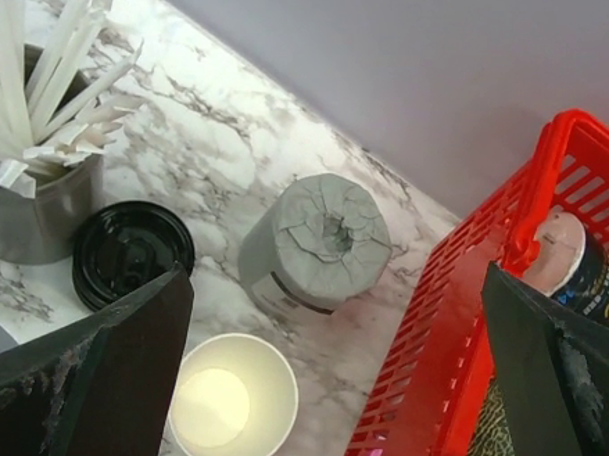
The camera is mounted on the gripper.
### For this image, determine the depth of the spot at pixel 226,445.
(A) 0.43 m (B) 0.21 m
(A)

### I need to know if the spot at pixel 540,32 is closer than 0.18 m to the camera.
(A) No (B) Yes
(A)

### Compute the depth of the spot at pixel 45,345 in camera coordinates.
(A) 0.03 m (B) 0.10 m (C) 0.06 m
(B)

### From the spot at pixel 219,32, how far is the spot at pixel 430,176?
(A) 0.28 m (B) 0.14 m (C) 0.07 m (D) 0.57 m
(A)

### Where along the depth axis is the spot at pixel 419,63, counting from the camera?
(A) 0.50 m (B) 0.74 m (C) 0.33 m
(A)

### How far is the spot at pixel 430,176 from where the picture was taken?
(A) 1.14 m (B) 0.61 m
(B)

